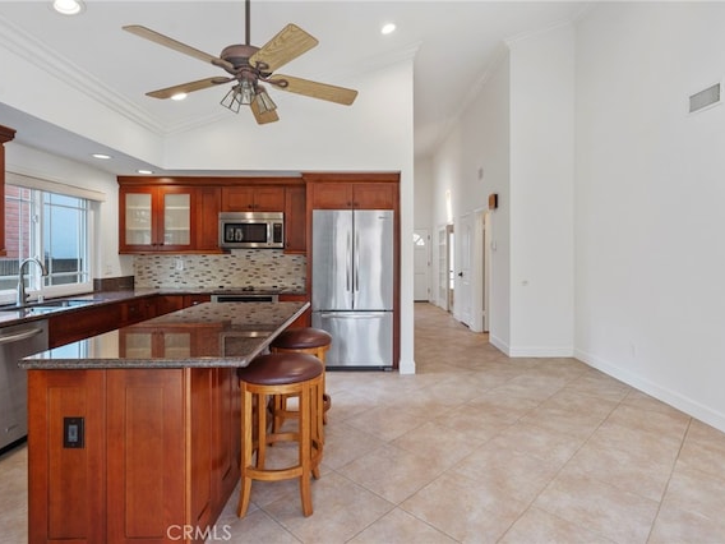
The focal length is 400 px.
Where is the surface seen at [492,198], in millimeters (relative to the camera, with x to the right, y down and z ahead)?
(1855, -1050, 5638)

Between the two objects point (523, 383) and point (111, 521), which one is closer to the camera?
point (111, 521)

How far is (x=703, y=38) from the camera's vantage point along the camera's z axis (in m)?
3.09

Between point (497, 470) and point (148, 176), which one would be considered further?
point (148, 176)

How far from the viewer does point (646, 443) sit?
2.75 metres

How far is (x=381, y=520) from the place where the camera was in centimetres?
200

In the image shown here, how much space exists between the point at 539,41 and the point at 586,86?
2.88 feet

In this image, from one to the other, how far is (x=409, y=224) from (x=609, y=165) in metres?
2.28

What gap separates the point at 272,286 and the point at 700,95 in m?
4.76

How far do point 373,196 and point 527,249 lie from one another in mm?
2166

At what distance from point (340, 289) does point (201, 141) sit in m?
2.33

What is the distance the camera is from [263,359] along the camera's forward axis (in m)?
2.21

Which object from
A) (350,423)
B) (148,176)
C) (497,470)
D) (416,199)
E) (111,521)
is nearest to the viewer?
(111,521)

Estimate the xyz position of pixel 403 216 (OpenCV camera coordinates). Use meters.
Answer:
(0.48, -0.63, 4.52)

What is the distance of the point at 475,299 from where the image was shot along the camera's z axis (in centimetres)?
692

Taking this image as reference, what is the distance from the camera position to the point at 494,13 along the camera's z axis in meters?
4.36

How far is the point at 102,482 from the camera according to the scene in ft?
5.56

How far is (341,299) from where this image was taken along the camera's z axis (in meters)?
4.54

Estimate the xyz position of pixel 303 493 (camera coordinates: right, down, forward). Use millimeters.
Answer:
(-303, 1139, 2059)

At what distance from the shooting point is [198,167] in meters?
4.66

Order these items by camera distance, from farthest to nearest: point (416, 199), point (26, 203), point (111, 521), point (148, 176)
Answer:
point (416, 199)
point (148, 176)
point (26, 203)
point (111, 521)

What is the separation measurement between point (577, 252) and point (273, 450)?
4246mm

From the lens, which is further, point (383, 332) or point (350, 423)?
point (383, 332)
